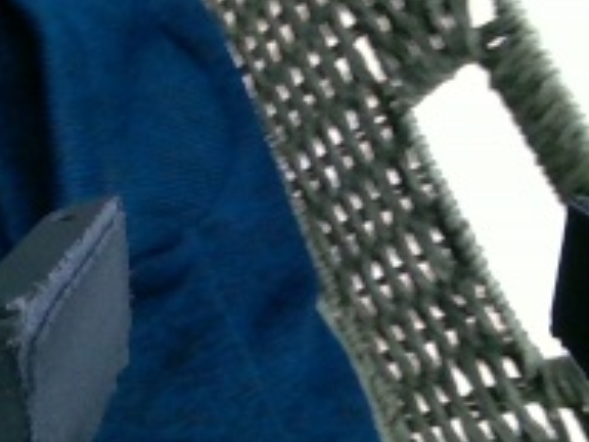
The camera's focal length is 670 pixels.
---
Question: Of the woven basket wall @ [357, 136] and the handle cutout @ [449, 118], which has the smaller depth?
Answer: It's the woven basket wall.

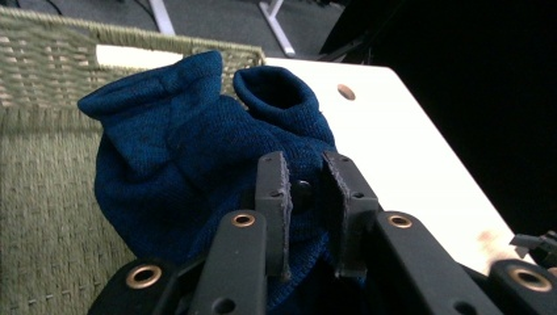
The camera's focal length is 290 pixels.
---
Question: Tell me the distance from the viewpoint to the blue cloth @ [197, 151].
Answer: Looks like 14.6 cm.

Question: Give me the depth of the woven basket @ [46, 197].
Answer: That's 25.9 cm.

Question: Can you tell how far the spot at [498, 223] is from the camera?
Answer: Estimated at 60.1 cm.

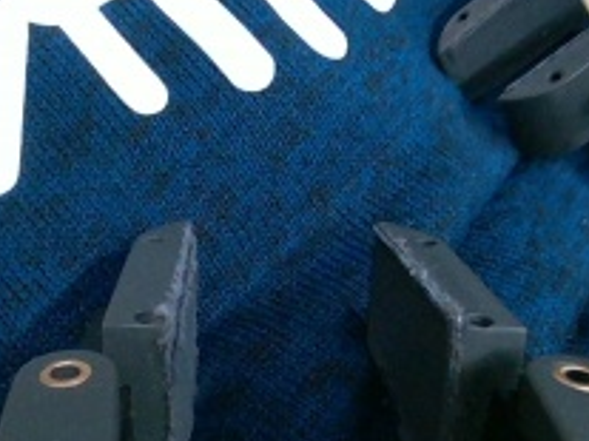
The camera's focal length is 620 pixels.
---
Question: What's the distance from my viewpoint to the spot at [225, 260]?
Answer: That's 10.1 cm.

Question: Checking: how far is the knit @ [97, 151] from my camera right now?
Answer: 9.9 cm, roughly.

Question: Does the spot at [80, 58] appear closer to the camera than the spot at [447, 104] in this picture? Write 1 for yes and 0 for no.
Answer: 1

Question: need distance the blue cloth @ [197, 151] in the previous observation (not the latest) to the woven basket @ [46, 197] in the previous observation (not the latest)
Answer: Looks like 20.9 cm.

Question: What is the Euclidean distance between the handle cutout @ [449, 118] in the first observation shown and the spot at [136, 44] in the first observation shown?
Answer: The distance is about 18.4 cm.

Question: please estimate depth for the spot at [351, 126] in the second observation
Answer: Its depth is about 54.6 cm.

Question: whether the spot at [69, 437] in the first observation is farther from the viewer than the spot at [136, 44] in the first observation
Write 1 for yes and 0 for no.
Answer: 0

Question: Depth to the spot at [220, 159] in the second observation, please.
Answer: 13.8 cm or so.

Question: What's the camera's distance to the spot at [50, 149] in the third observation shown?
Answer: It's 10.4 cm away.

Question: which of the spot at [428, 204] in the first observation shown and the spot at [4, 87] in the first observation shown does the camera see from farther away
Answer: the spot at [428, 204] in the first observation shown

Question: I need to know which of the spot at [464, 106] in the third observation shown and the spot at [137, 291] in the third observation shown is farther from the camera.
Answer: The spot at [464, 106] in the third observation shown is further away.

